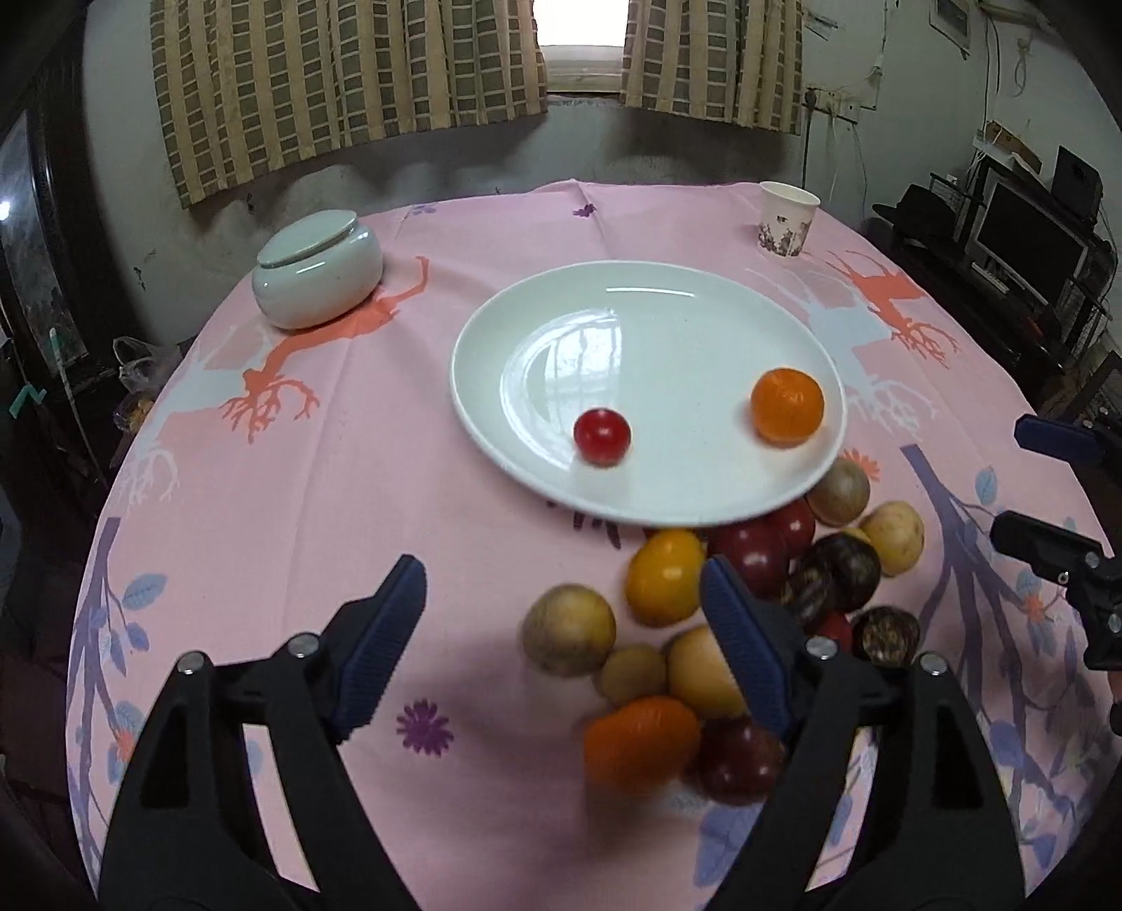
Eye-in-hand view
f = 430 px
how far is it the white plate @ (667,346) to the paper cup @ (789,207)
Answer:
25.0 centimetres
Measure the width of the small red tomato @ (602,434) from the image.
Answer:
2.9 centimetres
